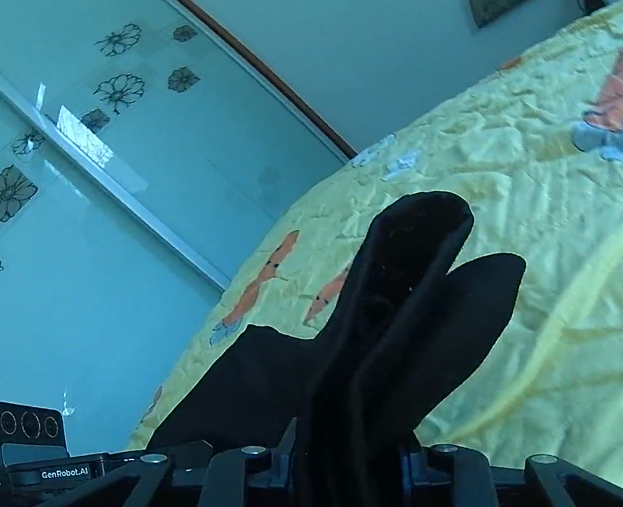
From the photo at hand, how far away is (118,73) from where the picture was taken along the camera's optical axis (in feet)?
4.503

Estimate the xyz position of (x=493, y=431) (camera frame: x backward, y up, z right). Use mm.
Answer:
(-193, -83, 87)

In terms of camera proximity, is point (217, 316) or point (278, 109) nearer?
point (217, 316)

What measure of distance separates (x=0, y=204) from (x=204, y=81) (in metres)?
0.820

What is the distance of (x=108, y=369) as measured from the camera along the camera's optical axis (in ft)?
3.652

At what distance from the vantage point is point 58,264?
112.6cm

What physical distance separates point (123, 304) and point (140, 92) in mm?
711

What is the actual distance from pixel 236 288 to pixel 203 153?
2.560 feet

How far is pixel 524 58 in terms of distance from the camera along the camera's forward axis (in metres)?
0.570

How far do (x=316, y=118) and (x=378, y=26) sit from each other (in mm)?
476

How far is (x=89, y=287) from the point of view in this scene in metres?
1.154

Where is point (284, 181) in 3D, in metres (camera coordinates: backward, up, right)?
(-1.586, 0.255, -0.097)

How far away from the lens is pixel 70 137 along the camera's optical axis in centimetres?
122.4

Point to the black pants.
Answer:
(403, 310)

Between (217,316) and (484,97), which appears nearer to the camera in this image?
(484,97)

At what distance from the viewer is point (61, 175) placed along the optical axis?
1200mm

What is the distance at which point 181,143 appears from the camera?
4.665ft

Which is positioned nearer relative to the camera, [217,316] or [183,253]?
[217,316]
